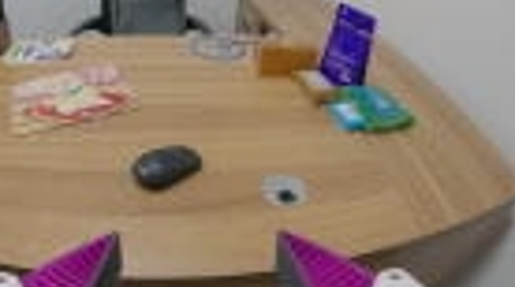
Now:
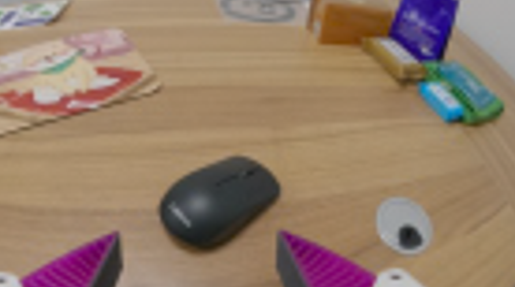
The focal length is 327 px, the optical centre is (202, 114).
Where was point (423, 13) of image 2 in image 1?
[344, 48]
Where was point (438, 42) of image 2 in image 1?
[355, 71]
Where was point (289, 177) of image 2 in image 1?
[210, 157]
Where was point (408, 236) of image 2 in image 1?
[285, 196]
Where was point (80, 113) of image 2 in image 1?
[88, 120]
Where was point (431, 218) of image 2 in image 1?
[307, 187]
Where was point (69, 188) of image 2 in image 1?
[81, 160]
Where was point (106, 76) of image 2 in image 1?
[104, 98]
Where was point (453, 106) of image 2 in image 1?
[354, 118]
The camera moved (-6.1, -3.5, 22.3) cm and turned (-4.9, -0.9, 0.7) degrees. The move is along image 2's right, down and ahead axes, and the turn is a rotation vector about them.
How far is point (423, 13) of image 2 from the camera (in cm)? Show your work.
Match in image 1: (344, 48)
Lens distortion: too large to triangulate
Depth ≈ 48.5 cm
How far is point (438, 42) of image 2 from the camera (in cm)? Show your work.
Match in image 1: (355, 71)
Lens distortion: too large to triangulate
Depth ≈ 47.5 cm
